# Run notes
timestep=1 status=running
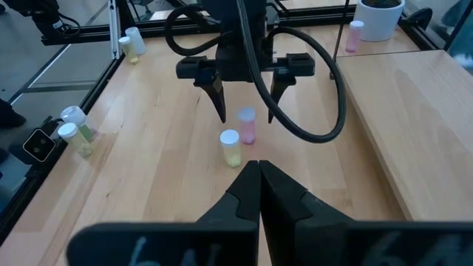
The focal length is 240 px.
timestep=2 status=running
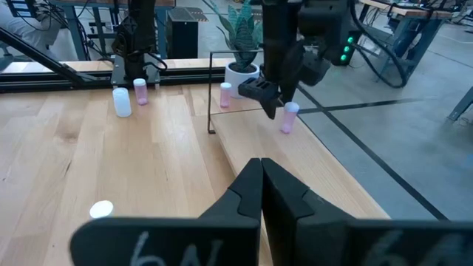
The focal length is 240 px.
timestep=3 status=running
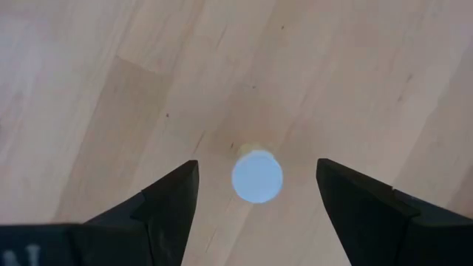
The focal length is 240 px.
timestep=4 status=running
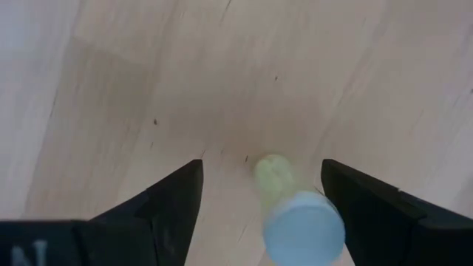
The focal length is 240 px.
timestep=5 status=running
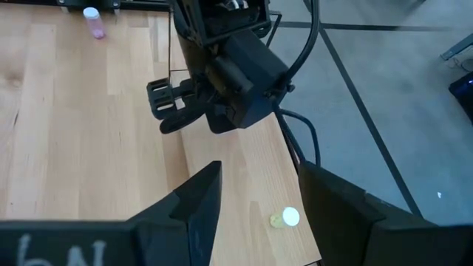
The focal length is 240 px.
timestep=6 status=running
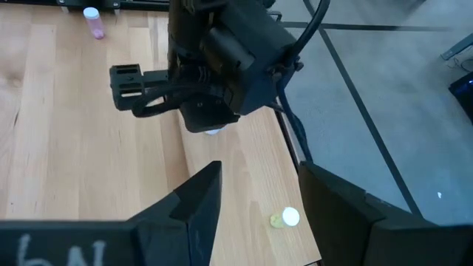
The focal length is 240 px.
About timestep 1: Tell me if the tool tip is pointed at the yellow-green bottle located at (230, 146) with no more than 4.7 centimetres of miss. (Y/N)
N.
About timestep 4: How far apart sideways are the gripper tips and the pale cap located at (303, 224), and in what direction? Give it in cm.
I'd say 1.1 centimetres right.
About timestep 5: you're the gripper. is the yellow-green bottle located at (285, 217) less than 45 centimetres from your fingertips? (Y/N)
Y.
